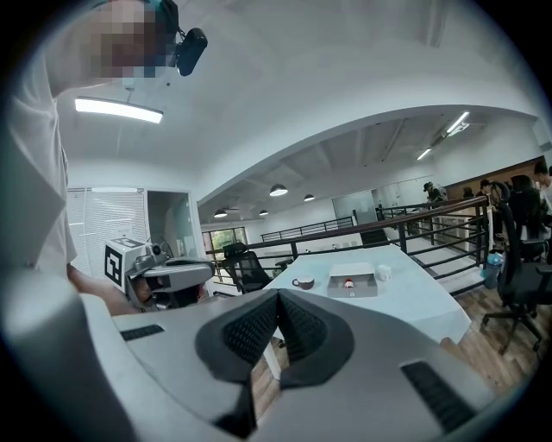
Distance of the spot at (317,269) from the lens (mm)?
999
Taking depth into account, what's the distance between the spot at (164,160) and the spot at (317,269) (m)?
3.548
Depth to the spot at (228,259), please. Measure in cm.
155.2
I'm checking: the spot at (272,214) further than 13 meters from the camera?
no
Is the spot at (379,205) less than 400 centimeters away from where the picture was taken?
no
